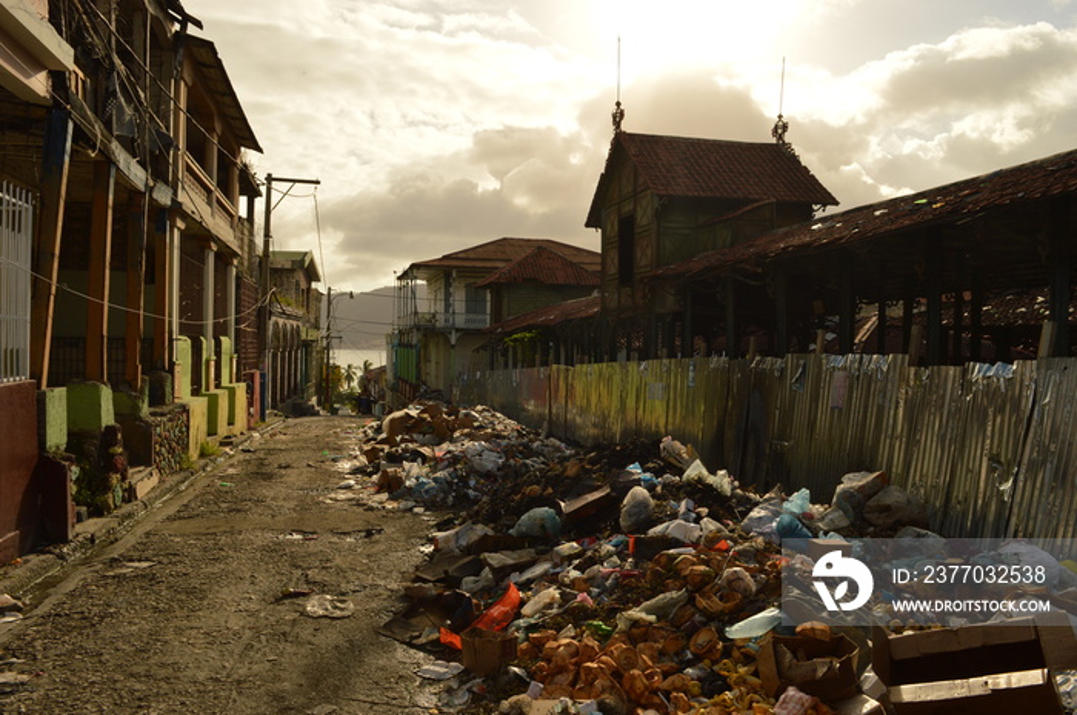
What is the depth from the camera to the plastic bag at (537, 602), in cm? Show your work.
Opposite edges: (520, 612), (559, 593)
True size parallel to the image plane: about 32.0 cm
Size in the image = sqrt((559 - 520)^2 + (612 - 593)^2) = 43 px
Focal length: about 790 px
Distance = focal length * true size / size in the image = 790 * 32.0 / 43 = 587.9 cm
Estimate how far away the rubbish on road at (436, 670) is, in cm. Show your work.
Opposite edges: (415, 670), (462, 670)
True size parallel to the image plane: about 29.8 cm
Size in the image = 462 - 415 = 47 px
Distance = focal length * true size / size in the image = 790 * 29.8 / 47 = 500.9 cm
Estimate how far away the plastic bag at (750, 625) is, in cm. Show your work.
Opposite edges: (727, 638), (782, 613)
True size parallel to the image plane: about 34.8 cm
Size in the image = sqrt((782 - 727)^2 + (638 - 613)^2) = 60 px
Distance = focal length * true size / size in the image = 790 * 34.8 / 60 = 458.2 cm
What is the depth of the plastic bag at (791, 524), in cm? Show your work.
Opposite edges: (774, 530), (809, 530)
True size parallel to the image plane: about 26.8 cm
Size in the image = 809 - 774 = 35 px
Distance = focal length * true size / size in the image = 790 * 26.8 / 35 = 604.9 cm
